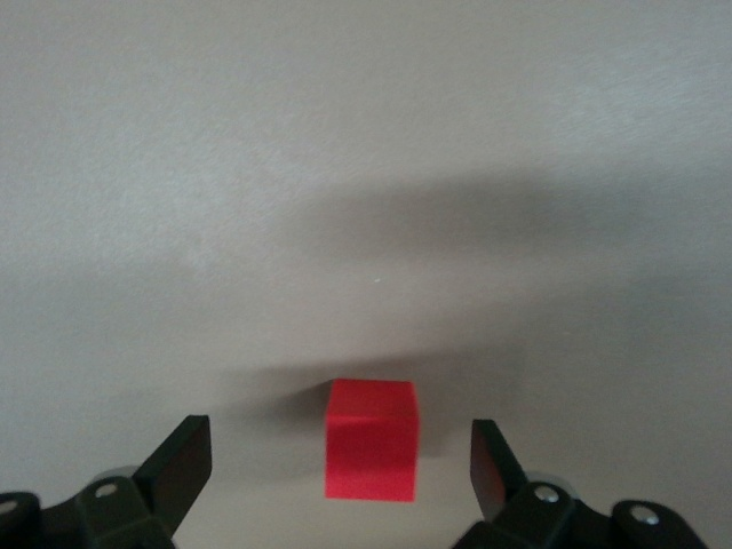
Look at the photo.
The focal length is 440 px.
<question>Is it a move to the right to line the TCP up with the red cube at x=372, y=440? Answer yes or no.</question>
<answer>yes</answer>
